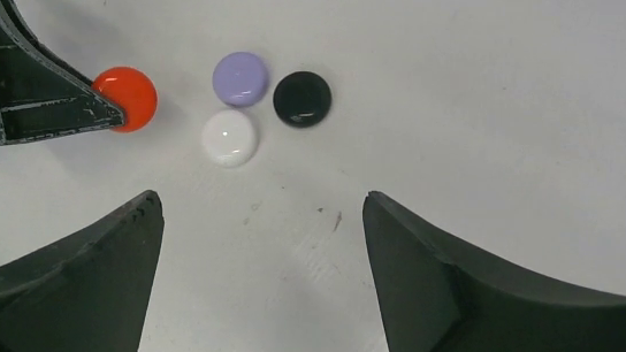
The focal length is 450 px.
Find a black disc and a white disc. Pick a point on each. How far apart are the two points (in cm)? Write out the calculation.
Black disc: at (303, 96), depth ≈ 37.0 cm
White disc: at (228, 134), depth ≈ 37.2 cm
Gap across the image ≈ 6.9 cm
Depth gap = 37.2 - 37.0 = 0.2 cm
Distance = sqrt(gap across the image^2 + depth gap^2) = sqrt(6.9^2 + 0.2^2) = 6.9 cm
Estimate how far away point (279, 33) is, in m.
0.411
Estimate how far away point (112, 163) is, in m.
0.401
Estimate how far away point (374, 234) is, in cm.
13.8
